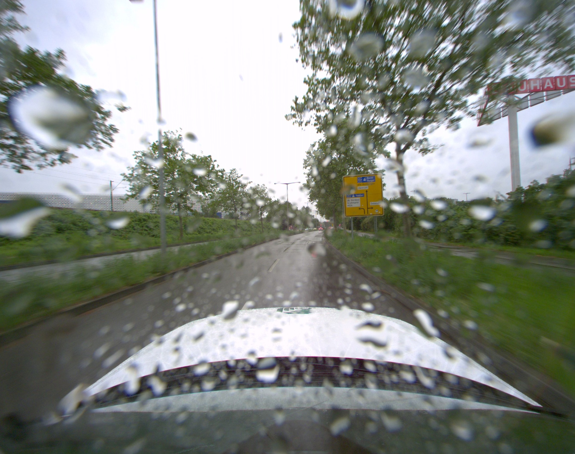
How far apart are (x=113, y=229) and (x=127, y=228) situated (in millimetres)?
3015

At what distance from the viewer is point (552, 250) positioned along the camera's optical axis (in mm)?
8975

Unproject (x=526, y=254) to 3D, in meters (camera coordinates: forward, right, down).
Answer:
(9.13, 9.96, 1.21)

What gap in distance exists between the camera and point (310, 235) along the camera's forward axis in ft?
55.6

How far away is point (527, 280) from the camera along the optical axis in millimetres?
4297

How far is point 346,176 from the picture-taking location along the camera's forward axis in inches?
647

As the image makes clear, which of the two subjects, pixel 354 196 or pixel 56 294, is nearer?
pixel 56 294

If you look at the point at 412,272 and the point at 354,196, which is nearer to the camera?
the point at 412,272

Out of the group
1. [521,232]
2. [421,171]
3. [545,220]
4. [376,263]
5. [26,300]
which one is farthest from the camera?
[421,171]

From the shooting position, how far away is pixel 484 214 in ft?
41.2

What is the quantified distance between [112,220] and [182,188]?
22.9 meters

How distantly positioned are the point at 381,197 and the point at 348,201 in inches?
93.9

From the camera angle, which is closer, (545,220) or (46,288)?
(46,288)

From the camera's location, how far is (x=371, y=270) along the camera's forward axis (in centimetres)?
659

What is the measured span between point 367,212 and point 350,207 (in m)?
1.31

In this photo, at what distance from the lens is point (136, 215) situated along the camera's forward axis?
4156 cm

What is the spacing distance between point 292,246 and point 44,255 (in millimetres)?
13616

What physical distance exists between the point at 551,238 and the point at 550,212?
1193 mm

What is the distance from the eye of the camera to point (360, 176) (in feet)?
53.2

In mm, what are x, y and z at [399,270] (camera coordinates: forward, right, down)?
(4910, 2474, 1017)

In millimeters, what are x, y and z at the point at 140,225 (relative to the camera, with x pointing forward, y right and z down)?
(38716, -27233, -3)

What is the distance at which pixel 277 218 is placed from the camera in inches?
2758

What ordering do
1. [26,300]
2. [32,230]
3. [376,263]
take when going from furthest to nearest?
[32,230] > [376,263] > [26,300]
